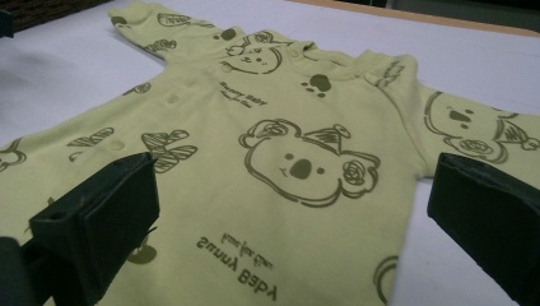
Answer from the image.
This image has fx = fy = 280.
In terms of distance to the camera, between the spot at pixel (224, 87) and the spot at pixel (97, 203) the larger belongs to the spot at pixel (224, 87).
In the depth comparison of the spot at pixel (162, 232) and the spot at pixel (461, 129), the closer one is the spot at pixel (162, 232).
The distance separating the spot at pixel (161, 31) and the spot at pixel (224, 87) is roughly 17.3 centimetres.
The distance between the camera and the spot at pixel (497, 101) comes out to 23.0 centimetres.
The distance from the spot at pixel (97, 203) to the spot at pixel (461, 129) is 22.8 centimetres.
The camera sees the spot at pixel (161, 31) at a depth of 34.9 centimetres.
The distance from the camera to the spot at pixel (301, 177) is 17.2 centimetres.
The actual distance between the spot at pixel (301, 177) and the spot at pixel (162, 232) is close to 8.5 centimetres.
